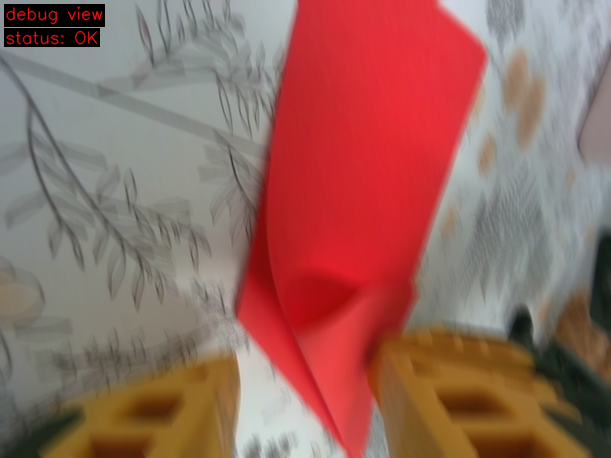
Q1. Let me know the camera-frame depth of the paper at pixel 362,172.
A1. 12.3 cm

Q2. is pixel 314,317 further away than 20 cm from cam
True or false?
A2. False

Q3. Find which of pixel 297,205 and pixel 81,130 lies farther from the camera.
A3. Pixel 297,205

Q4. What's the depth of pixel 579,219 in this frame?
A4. 45.4 cm

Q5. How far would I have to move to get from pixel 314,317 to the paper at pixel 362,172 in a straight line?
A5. 5.0 cm

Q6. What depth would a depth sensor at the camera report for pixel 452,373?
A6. 7.6 cm

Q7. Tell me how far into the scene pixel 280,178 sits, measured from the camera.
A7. 10.0 cm

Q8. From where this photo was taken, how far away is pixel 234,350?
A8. 10.7 cm

